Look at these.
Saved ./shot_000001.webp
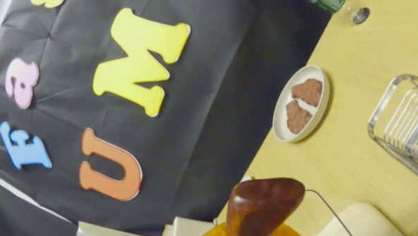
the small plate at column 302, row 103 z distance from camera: 497 mm
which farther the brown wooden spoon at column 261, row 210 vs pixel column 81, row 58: pixel column 81, row 58
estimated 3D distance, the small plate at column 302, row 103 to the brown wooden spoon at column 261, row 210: 475 mm
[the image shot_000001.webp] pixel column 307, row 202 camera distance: 346 mm
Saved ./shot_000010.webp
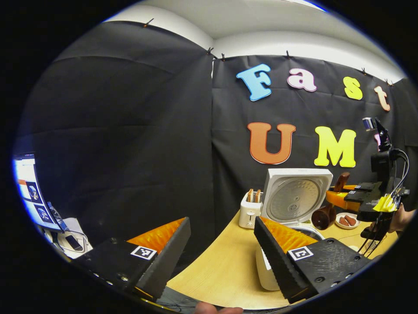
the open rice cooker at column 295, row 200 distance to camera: 346 mm
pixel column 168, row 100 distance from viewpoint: 661 mm
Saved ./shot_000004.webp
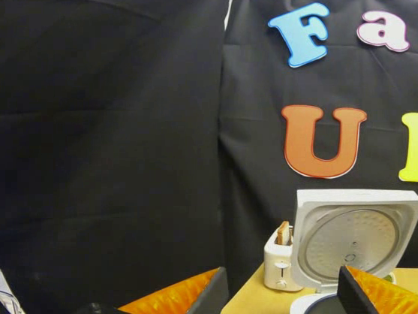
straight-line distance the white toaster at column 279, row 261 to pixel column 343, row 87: 699 mm
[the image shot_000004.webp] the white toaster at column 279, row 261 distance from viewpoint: 548 mm
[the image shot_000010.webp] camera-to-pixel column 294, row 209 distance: 357 mm
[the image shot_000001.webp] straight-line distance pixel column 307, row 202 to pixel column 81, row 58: 884 mm
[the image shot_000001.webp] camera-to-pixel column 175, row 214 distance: 875 mm
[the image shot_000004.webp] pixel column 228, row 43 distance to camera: 912 mm
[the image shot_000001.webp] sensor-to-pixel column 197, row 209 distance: 856 mm
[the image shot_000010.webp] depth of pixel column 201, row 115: 831 mm
